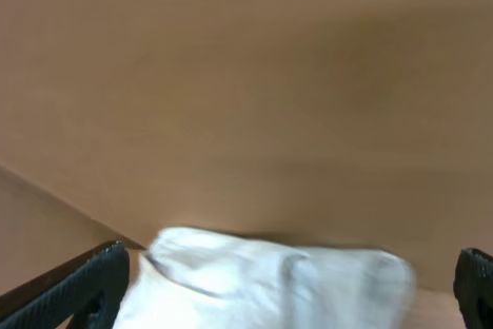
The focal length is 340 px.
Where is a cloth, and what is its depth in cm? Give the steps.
Position in the image: (221, 281)
Opposite edges: (137, 278), (413, 278)
Size in the image = 413 - 137 = 276 px
Physical size ≈ 28.3 cm
Distance = focal length * physical size / size in the image = 340 * 28.3 / 276 = 34.9 cm
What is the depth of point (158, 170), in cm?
25.5
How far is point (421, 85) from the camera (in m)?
0.135
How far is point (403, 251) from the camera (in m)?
0.283
